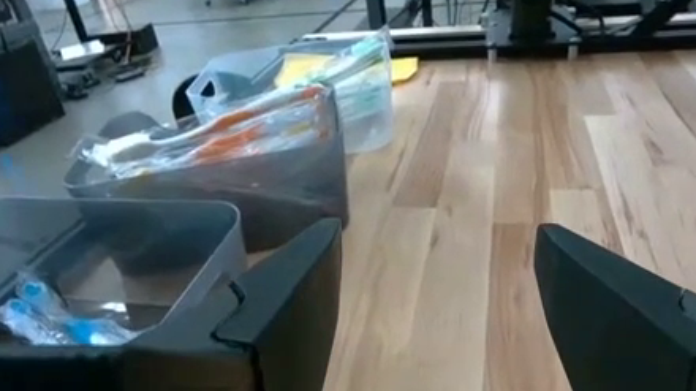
Input: What's the range from the camera to the spot at pixel <386, 94>? Answer in a sentence.
Output: Measured from the camera, the spot at pixel <386, 94> is 56.0 centimeters away.
Input: From where this photo was taken, how far away is the spot at pixel <484, 144>? Answer in a sentence.
Output: The image puts the spot at pixel <484, 144> at a depth of 49.0 centimeters.
Input: Tell me how far into the scene the spot at pixel <562, 322> sits, measured from the camera. Answer in a sentence.
Output: The depth of the spot at pixel <562, 322> is 9.1 centimeters.
Input: Can you tell how far the spot at pixel <620, 228> is from the camera? Answer in a sentence.
Output: Measured from the camera, the spot at pixel <620, 228> is 35.2 centimeters away.
Input: What distance separates the spot at pixel <277, 18> from the camera? Answer in a sentence.
Output: From the lens, the spot at pixel <277, 18> is about 508.8 centimeters away.
Input: Which would the camera see as farther away: the spot at pixel <117, 53> or the spot at pixel <233, 135>? Answer in a sentence.
Output: Of the two, the spot at pixel <117, 53> and the spot at pixel <233, 135>, the farther is the spot at pixel <117, 53>.
Input: How far are the spot at pixel <484, 144> and the spot at pixel <620, 228> from each other? Answer in a sentence.
Output: The distance from the spot at pixel <484, 144> to the spot at pixel <620, 228> is 16.8 centimeters.
Input: Length of the straight line joining the spot at pixel <386, 94> and the spot at pixel <562, 322>? Answer in a sentence.
Output: The spot at pixel <386, 94> and the spot at pixel <562, 322> sit about 48.8 centimeters from each other.
